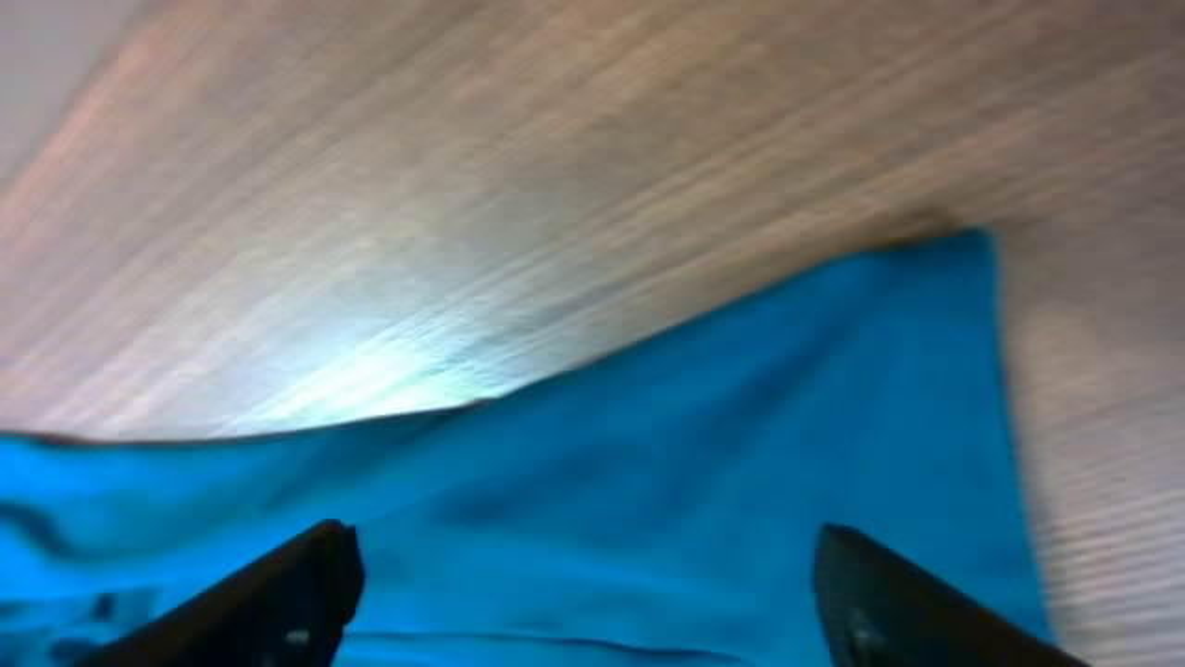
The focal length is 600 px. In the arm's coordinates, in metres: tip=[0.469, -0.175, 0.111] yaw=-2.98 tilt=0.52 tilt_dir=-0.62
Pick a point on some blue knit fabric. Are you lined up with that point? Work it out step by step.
Blue knit fabric: pixel (589, 512)
Spot straight below the gripper: (717, 413)
Error right in the image: about -0.047 m
Error up in the image: about -0.041 m
Image right, in the arm's axes = (cos(yaw), sin(yaw)) = (cos(-2.98), sin(-2.98)) = (-0.987, -0.161)
Image up, in the arm's axes = (-sin(yaw), cos(yaw)) = (0.161, -0.987)
Move = error right * image right + error up * image up = -0.047 * (-0.987, -0.161) + (-0.041) * (0.161, -0.987) = (0.040, 0.048) m
Goal = tip + move = (0.469, -0.175) + (0.040, 0.048) = (0.509, -0.127) m
Length of the move = sqrt(0.040^2 + 0.048^2) = 0.062 m
Lined up (within 0.02 m)? 0.062 >= 0.02, so no
